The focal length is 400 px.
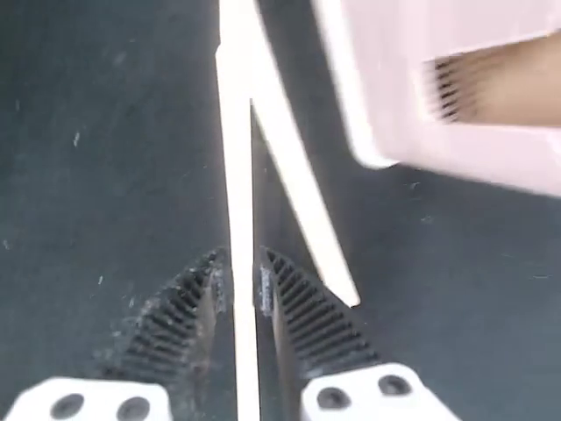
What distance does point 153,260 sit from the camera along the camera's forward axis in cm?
18.0

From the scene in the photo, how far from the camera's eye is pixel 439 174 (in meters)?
0.220

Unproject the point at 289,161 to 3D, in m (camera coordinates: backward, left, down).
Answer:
(-0.191, -0.007, -0.021)

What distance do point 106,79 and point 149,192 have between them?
0.048m

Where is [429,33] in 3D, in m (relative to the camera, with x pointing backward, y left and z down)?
(-0.125, -0.048, -0.054)

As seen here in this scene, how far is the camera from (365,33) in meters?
0.154

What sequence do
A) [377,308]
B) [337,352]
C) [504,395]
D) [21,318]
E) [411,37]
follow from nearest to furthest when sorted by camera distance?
[337,352], [411,37], [21,318], [377,308], [504,395]

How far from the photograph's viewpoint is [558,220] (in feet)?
0.843

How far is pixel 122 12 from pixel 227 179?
0.078m

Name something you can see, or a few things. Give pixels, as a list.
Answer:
- basket (456,97)

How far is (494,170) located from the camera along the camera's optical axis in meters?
0.127

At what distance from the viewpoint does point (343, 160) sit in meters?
0.200

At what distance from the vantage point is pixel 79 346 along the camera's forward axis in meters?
0.178

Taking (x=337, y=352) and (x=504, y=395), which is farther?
(x=504, y=395)

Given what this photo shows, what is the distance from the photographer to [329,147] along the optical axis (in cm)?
19.6

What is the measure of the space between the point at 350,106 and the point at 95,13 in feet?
0.370

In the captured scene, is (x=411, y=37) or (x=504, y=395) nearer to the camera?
(x=411, y=37)

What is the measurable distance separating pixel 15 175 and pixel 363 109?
0.482 ft
